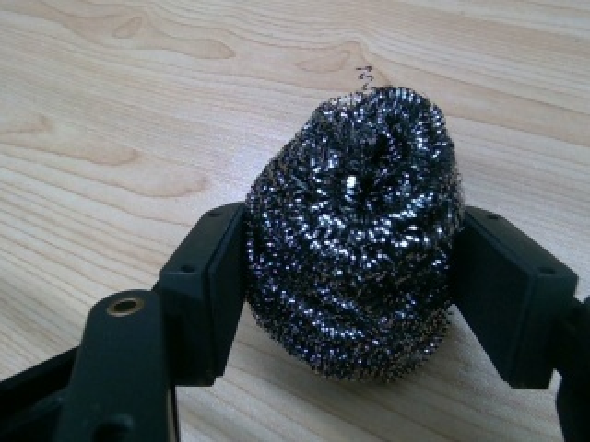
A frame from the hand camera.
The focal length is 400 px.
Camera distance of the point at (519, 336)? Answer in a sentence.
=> The point at (519, 336) sits 6.9 cm from the camera.
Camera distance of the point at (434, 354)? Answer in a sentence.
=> The point at (434, 354) sits 11.0 cm from the camera.
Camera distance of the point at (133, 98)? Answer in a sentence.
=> The point at (133, 98) sits 16.8 cm from the camera.
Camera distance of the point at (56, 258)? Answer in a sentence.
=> The point at (56, 258) sits 14.5 cm from the camera.
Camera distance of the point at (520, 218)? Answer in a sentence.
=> The point at (520, 218) sits 12.0 cm from the camera.
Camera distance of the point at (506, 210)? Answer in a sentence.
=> The point at (506, 210) sits 12.2 cm from the camera.
